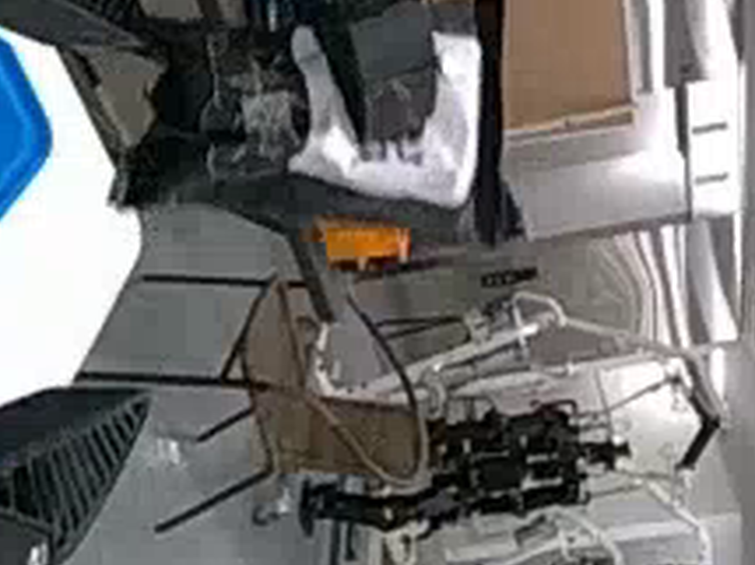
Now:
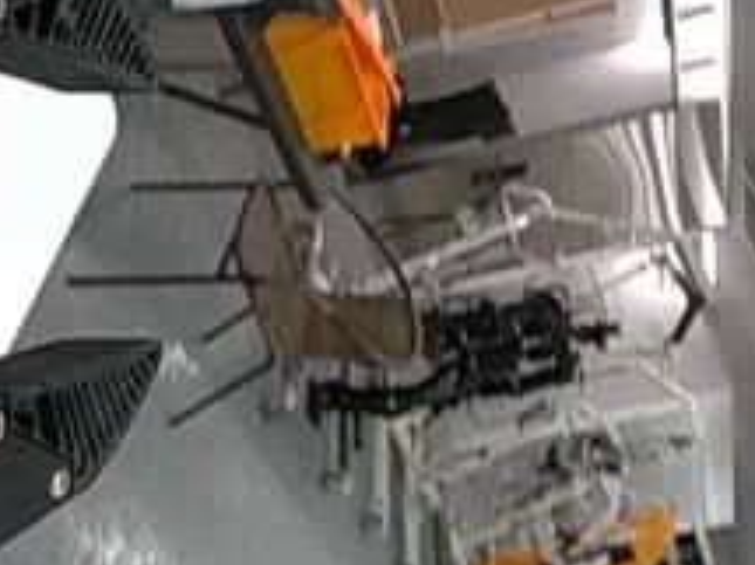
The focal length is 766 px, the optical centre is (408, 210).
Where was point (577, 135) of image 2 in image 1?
[588, 241]
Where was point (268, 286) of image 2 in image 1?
[272, 392]
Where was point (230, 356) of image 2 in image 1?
[224, 456]
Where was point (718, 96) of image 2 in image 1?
[731, 213]
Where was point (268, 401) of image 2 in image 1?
[260, 507]
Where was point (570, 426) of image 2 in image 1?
[570, 543]
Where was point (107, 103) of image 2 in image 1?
[133, 223]
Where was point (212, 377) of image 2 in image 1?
[204, 482]
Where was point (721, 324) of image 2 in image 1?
[730, 444]
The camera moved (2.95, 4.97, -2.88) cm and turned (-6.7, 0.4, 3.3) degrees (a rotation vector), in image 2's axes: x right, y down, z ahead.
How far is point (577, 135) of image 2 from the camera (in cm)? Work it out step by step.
Match in image 1: (588, 241)
Lens distortion: small
With the camera's turn undone = (588, 241) rotated by (6.7, -0.4, -3.3) degrees = (582, 141)
Shift in y = 141 - 135 = 6 px, too small to triangulate
Estimated depth ~ 477.2 cm
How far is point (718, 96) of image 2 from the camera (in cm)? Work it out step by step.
Match in image 1: (731, 213)
Lens distortion: small
With the camera's turn undone = (731, 213) rotated by (6.7, -0.4, -3.3) degrees = (724, 105)
Shift in y = 105 - 96 = 9 px, too small to triangulate
Estimated depth ~ 455.6 cm
